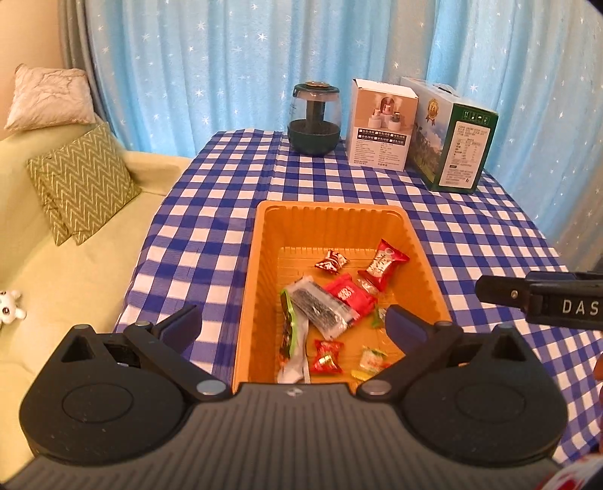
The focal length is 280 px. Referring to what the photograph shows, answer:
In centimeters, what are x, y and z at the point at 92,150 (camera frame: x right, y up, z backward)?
(-79.9, 35.0, -86.9)

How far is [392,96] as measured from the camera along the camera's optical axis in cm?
50.5

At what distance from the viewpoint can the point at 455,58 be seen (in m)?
0.605

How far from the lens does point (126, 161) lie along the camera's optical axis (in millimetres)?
1041

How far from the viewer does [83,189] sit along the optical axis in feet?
2.762

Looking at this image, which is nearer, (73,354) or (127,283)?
(73,354)

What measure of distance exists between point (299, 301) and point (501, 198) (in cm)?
58.8

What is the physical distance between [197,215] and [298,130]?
0.319 metres

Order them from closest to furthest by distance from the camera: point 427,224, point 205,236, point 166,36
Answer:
1. point 205,236
2. point 427,224
3. point 166,36

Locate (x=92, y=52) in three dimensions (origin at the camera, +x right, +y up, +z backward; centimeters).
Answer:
(-92.6, 85.1, -81.9)

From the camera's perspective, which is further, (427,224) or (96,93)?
(96,93)

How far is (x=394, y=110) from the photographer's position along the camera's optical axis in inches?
20.63

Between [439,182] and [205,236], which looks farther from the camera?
[439,182]

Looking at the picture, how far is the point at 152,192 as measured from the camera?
1102mm

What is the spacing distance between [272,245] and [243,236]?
0.228 ft

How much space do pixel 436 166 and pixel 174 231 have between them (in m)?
0.517

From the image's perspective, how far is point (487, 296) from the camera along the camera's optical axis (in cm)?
15.5

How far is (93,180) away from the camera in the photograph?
34.39 inches

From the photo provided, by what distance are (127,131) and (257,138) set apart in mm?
836

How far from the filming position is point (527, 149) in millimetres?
681

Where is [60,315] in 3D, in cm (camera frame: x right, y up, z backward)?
(-72.6, -23.8, -62.3)

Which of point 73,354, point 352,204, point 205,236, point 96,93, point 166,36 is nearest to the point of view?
point 73,354

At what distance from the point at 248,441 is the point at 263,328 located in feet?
0.778
